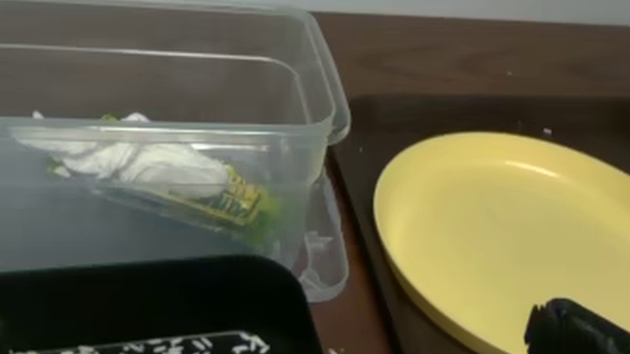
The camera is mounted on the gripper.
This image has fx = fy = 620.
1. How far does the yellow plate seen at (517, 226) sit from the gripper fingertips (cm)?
30.4 cm in a straight line.
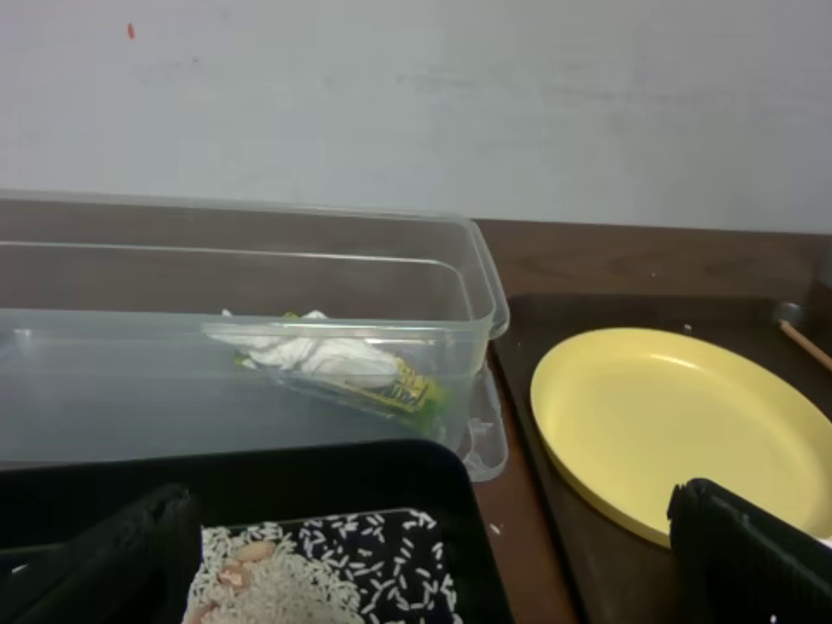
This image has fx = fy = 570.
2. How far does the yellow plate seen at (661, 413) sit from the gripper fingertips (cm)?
30.4 cm in a straight line.
